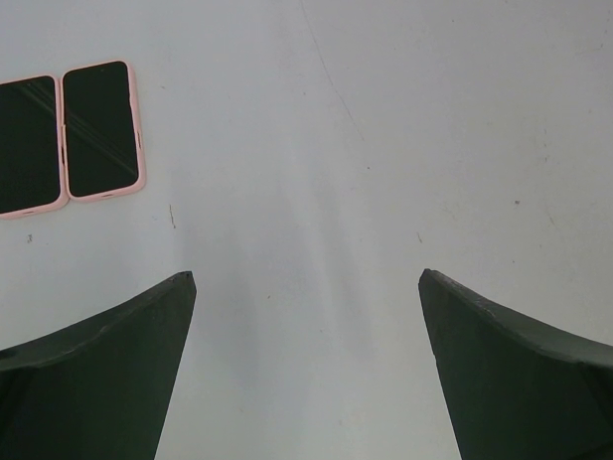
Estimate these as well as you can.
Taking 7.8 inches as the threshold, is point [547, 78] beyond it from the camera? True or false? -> True
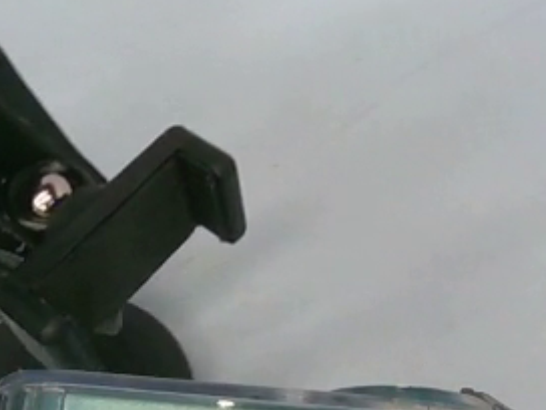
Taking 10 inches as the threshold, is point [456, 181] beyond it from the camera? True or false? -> True
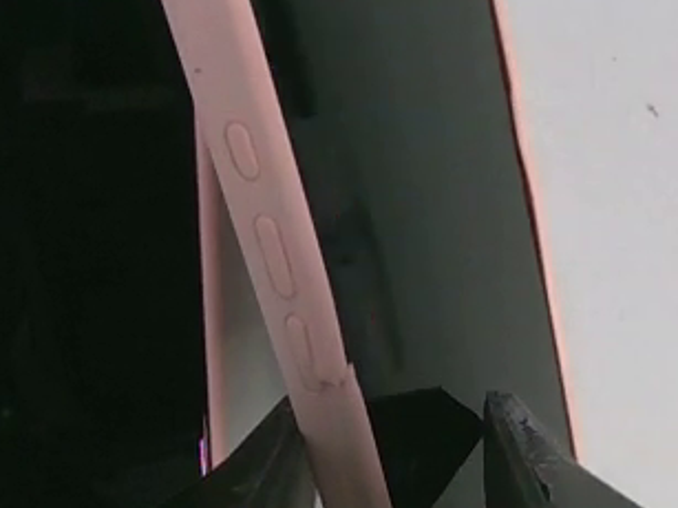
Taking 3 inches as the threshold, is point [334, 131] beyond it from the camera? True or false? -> True
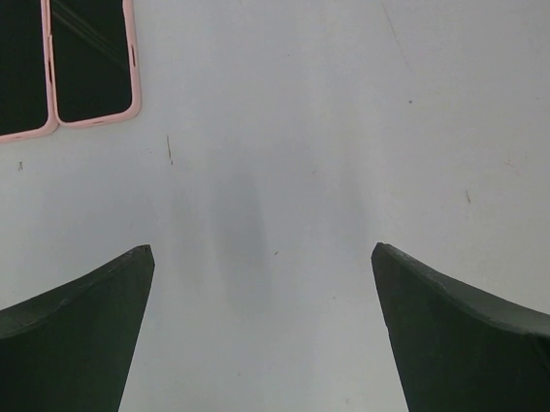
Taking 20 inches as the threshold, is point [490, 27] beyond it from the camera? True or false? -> False
